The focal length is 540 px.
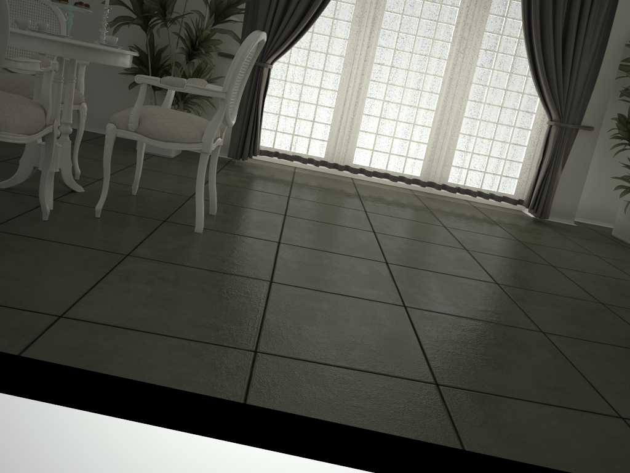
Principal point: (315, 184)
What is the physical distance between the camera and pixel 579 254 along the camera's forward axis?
4.08 meters

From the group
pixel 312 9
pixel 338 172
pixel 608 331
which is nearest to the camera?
pixel 608 331

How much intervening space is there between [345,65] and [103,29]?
2.63 meters

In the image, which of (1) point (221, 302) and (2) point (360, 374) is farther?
(1) point (221, 302)

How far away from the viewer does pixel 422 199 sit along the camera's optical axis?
5.10 meters

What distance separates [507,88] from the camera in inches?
199

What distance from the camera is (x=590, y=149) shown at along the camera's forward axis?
5271 millimetres

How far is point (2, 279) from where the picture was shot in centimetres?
185

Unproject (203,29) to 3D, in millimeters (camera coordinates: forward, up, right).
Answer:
(4417, 1266, -908)

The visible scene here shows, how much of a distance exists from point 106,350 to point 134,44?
4099mm

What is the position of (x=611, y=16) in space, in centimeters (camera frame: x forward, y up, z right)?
(486, 151, 266)

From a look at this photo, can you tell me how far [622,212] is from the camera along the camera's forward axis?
16.8ft

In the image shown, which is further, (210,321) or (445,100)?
(445,100)

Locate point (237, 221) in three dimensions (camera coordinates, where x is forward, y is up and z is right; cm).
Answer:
(313, -21, -45)

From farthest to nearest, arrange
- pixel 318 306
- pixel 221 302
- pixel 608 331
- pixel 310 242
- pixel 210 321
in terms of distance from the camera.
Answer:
pixel 310 242 → pixel 608 331 → pixel 318 306 → pixel 221 302 → pixel 210 321

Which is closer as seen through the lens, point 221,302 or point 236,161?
point 221,302

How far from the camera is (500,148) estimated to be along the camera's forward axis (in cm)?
516

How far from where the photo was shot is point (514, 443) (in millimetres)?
1496

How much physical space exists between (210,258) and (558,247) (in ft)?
9.56

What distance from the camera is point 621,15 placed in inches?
198

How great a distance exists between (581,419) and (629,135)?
13.7ft

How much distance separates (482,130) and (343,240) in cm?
258

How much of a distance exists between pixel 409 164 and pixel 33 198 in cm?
339
